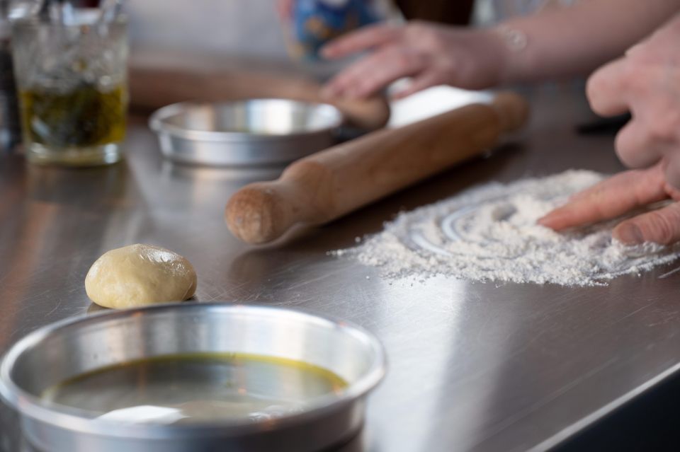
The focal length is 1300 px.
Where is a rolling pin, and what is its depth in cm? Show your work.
Pixel: (369, 168)
Edge pixels: (227, 223), (526, 107)
Size in the image = √((526 − 227)² + (223 − 107)²) = 321 px
Physical size ≈ 22.2 cm
Distance from the camera = focal length × physical size / size in the image = 1300 × 22.2 / 321 = 89.9 cm
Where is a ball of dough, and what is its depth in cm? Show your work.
Pixel: (140, 276)
Edge pixels: (85, 281), (195, 274)
Size in the image = √((195 − 85)² + (281 − 274)²) = 110 px
Physical size ≈ 6.2 cm
Distance from the camera = focal length × physical size / size in the image = 1300 × 6.2 / 110 = 73.3 cm
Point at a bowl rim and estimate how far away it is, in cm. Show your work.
Pixel: (236, 136)
Edge pixels: (149, 123), (343, 120)
Size in the image = √((343 − 149)² + (123 − 120)²) = 194 px
Physical size ≈ 15.5 cm
Distance from the camera = focal length × physical size / size in the image = 1300 × 15.5 / 194 = 103.9 cm
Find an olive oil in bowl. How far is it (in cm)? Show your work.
Pixel: (197, 389)
Edge pixels: (42, 395), (346, 383)
Size in the image = √((346 − 42)² + (395 − 383)²) = 304 px
Physical size ≈ 14.9 cm
Distance from the camera = focal length × physical size / size in the image = 1300 × 14.9 / 304 = 63.7 cm
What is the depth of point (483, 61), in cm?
116.3
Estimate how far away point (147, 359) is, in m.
0.659
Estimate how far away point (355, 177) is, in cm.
88.4
